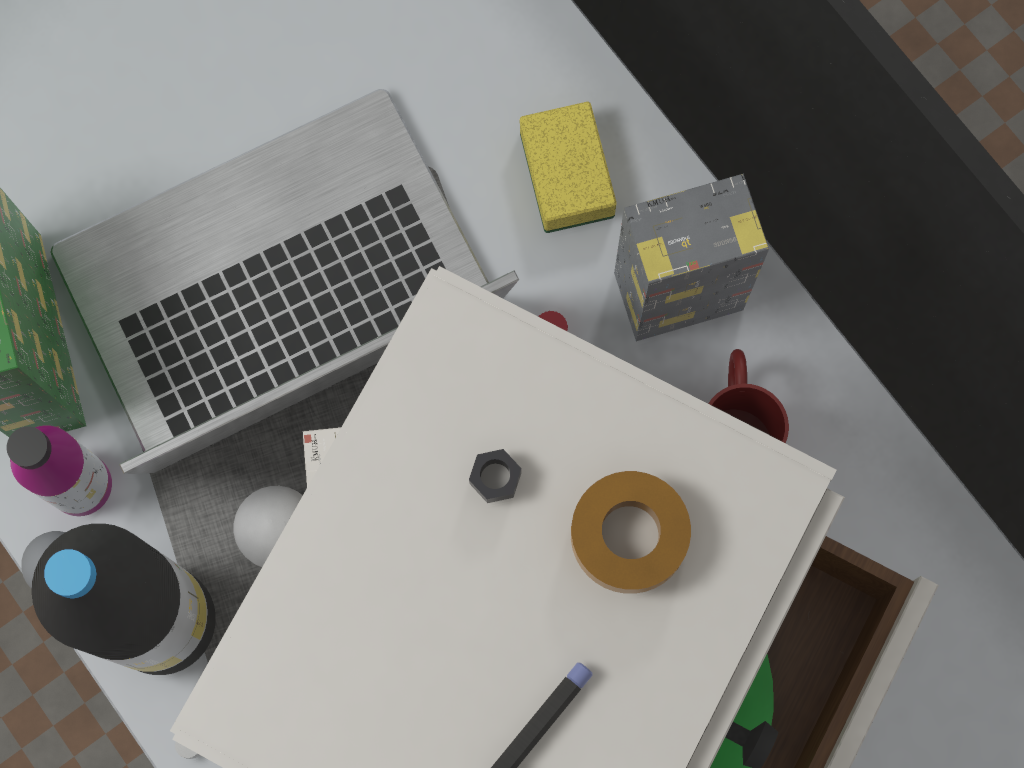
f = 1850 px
(1) What's the z-distance of the bottle near <122, 600> from the camera?
a: 199 cm b: 124 cm
Solution: b
(2) Give the depth of the nut near <487, 461> relative to the camera.
a: 204 cm b: 72 cm c: 144 cm d: 102 cm
Solution: d
(3) does the point at <129, 377> sit further than 300 cm away from the lens
a: No b: Yes
Solution: a
